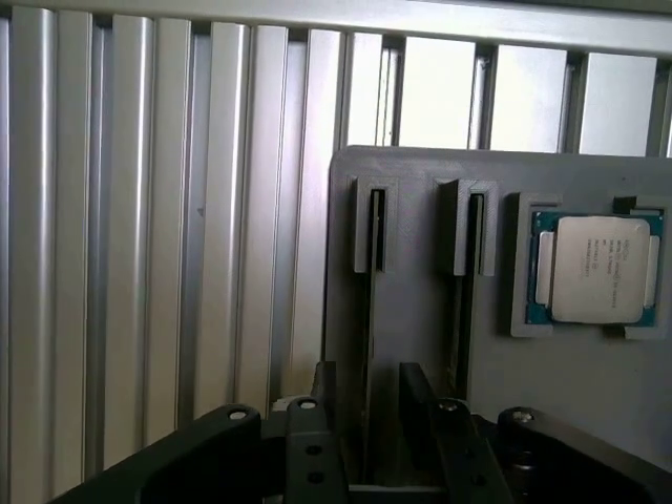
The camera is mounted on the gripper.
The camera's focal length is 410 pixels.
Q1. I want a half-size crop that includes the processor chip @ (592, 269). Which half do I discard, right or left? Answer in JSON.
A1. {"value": "left"}

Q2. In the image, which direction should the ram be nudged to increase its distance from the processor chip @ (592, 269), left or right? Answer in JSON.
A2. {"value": "left"}

